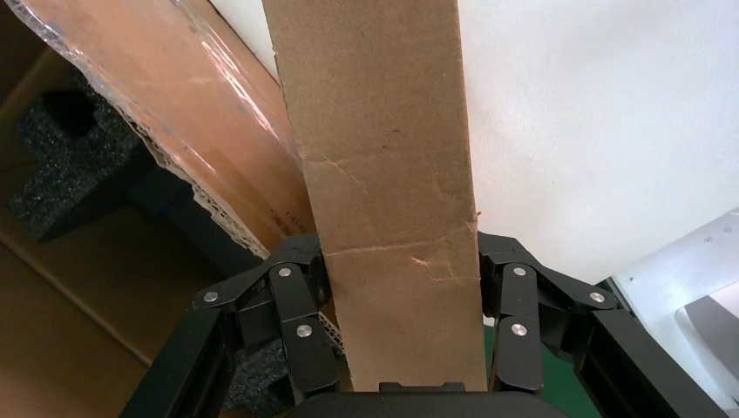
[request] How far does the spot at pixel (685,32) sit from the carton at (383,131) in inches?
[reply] Best guess: 14.7 inches.
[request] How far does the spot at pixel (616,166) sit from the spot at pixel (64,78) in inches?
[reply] Best guess: 20.4 inches.
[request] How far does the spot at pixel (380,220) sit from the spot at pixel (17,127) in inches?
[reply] Best guess: 14.7 inches.
